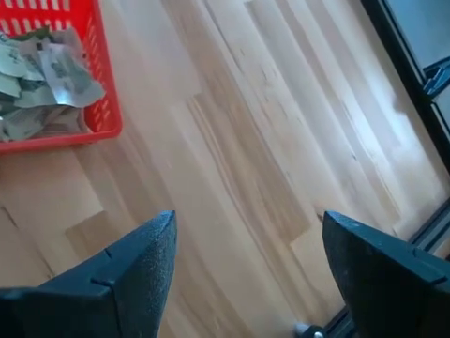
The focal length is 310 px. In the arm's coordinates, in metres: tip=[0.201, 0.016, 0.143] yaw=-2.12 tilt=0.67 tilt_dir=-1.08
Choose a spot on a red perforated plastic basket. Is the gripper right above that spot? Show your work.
Red perforated plastic basket: pixel (19, 15)
Spot straight below the gripper: (167, 227)
Offset right in the picture ≈ -0.121 m
Offset up in the picture ≈ 0.149 m
Picture right, in the arm's axes = (cos(yaw), sin(yaw)) = (cos(-2.12), sin(-2.12)) = (-0.522, -0.853)
Picture up, in the arm's axes = (-sin(yaw), cos(yaw)) = (0.853, -0.522)
Move = offset right * picture right + offset up * picture up = -0.121 * (-0.522, -0.853) + 0.149 * (0.853, -0.522) = (0.190, 0.025) m
Goal = tip + move = (0.201, 0.016) + (0.190, 0.025) = (0.391, 0.041) m
Distance to move = sqrt(0.190^2 + 0.025^2) = 0.192 m
Lined up (within 0.02 m)? 0.192 >= 0.02, so no
